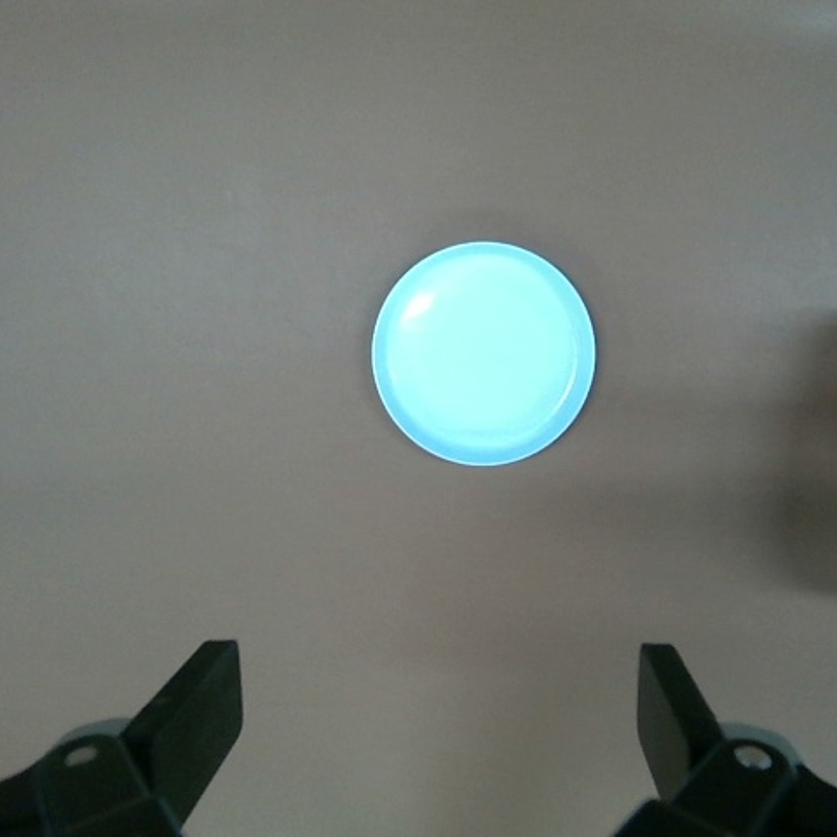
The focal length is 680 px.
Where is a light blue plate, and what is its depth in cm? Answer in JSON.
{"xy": [485, 340], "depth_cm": 57.6}
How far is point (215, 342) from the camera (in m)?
0.58
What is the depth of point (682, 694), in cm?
12.4
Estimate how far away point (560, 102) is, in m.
0.56
